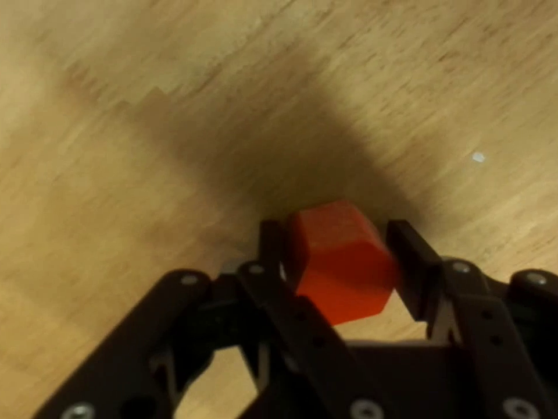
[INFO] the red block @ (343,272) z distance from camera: 14.1 cm.
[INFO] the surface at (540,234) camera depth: 18.6 cm.
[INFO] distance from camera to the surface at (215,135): 14.5 cm.
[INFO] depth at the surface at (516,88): 15.1 cm.
